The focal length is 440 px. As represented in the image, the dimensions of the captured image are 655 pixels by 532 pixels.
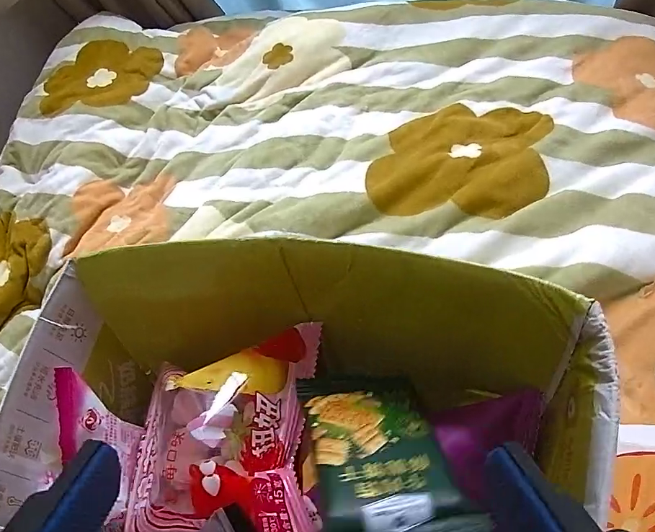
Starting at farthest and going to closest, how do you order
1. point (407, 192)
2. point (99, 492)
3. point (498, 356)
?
point (407, 192), point (498, 356), point (99, 492)

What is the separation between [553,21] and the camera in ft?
2.106

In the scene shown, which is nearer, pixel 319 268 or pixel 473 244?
pixel 319 268

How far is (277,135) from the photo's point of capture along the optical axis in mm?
677

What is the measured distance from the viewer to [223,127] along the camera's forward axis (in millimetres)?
730

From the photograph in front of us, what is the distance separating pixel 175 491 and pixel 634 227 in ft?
1.708

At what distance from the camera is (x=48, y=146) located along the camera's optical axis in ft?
2.404

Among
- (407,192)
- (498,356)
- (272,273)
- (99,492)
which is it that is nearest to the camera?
(99,492)

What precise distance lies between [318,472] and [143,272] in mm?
122

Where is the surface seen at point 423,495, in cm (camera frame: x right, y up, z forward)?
(3.2, -7.2, 12.5)

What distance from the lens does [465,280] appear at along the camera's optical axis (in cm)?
13.9

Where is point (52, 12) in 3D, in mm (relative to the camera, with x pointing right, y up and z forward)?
(-767, 776, 948)

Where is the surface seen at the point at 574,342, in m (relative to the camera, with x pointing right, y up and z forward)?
(0.079, -0.022, 0.124)

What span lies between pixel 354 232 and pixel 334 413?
0.396m

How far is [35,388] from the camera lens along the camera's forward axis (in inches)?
7.00

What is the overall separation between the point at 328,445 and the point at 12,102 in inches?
46.59

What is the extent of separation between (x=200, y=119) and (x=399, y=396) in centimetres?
73.5

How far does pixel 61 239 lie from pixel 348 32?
63.8 centimetres

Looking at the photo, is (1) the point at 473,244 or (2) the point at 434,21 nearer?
(1) the point at 473,244

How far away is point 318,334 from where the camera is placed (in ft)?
0.590

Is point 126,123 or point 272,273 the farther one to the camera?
point 126,123

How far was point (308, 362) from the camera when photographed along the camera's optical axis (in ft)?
0.566

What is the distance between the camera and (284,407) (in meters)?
0.155
